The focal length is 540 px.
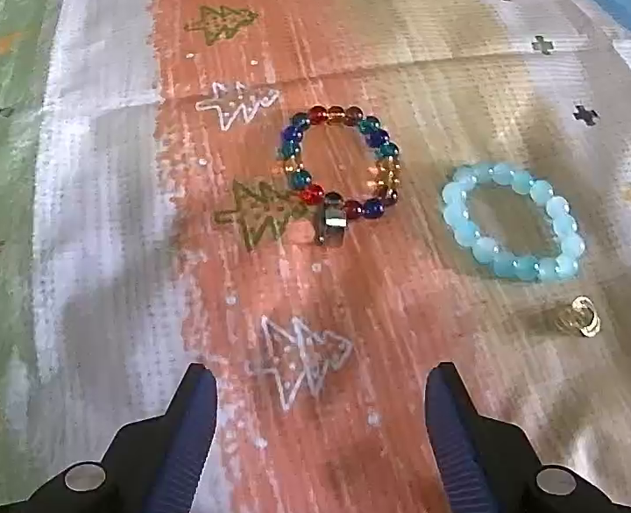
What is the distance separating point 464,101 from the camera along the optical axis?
27.4 cm

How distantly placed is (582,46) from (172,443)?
1.107 feet

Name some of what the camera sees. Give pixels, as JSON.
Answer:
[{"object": "light blue bead bracelet", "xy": [512, 231]}, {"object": "multicoloured bead bracelet", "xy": [341, 176]}]

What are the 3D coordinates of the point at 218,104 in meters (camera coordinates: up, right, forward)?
(0.078, -0.050, 0.266)

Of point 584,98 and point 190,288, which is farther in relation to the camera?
point 584,98

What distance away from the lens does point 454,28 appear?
0.986 feet

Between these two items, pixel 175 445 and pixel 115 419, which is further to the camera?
pixel 115 419

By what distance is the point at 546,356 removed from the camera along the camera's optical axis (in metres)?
0.21

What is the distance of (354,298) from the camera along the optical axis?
0.22 meters

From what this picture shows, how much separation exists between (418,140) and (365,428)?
14.3 centimetres

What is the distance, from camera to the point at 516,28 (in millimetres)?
305

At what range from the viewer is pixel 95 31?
0.29m

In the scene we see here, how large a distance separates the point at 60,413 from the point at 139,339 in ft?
0.14

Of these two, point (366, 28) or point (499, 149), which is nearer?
point (499, 149)

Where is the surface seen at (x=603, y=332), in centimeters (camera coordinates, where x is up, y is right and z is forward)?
(-3.5, 12.9, 21.6)

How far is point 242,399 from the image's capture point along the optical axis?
0.647 feet

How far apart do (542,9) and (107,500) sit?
37.2 centimetres

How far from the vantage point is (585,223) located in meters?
0.24
